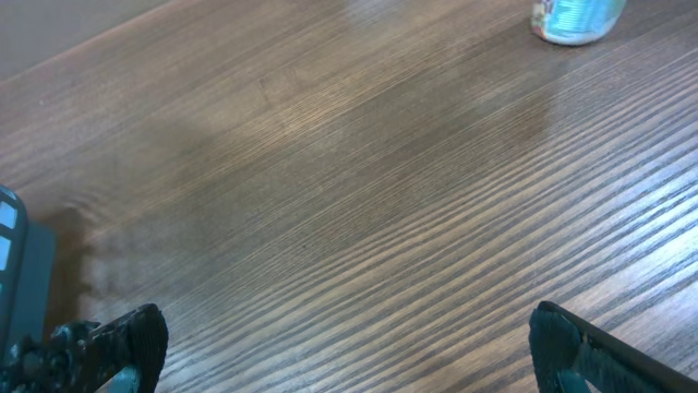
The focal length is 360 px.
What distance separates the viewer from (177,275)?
0.264 metres

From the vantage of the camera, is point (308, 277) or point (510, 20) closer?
point (308, 277)

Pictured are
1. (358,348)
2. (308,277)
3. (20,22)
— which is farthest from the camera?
(20,22)

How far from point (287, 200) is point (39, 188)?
0.900ft

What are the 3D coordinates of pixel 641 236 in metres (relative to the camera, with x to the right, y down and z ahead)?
(0.174, 0.023, 0.210)

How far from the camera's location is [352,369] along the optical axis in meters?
0.205

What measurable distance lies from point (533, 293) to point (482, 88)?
0.173 meters

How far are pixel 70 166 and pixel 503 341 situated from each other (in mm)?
424

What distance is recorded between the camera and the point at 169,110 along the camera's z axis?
0.375 m

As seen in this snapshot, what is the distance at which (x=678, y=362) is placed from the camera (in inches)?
6.92

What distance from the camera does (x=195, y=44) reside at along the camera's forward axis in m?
0.436

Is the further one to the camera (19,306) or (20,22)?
(20,22)

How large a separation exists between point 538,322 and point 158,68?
1.562ft

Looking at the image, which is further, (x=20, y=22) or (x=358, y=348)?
(x=20, y=22)

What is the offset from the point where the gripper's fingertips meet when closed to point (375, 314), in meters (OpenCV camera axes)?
(0.016, 0.039, 0.123)

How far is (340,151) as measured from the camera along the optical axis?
29.4 centimetres

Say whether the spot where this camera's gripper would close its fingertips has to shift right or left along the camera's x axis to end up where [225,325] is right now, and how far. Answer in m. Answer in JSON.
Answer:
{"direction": "left", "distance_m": 0.083}

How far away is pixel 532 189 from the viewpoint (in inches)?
9.46

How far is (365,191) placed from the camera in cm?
26.8

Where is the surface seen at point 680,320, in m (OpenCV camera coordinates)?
(0.173, 0.065, 0.185)

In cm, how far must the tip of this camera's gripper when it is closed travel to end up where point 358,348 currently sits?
12.9

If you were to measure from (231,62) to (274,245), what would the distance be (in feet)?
0.803

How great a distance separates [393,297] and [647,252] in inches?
5.93

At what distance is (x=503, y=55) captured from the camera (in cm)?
31.4

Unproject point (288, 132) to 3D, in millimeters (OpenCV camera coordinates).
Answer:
(-56, -58, 319)

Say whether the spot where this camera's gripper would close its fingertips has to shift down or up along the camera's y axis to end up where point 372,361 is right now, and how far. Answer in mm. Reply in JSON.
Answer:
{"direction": "down", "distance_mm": 62}

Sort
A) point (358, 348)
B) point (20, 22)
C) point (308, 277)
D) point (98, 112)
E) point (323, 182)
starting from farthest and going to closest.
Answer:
point (20, 22), point (98, 112), point (323, 182), point (308, 277), point (358, 348)
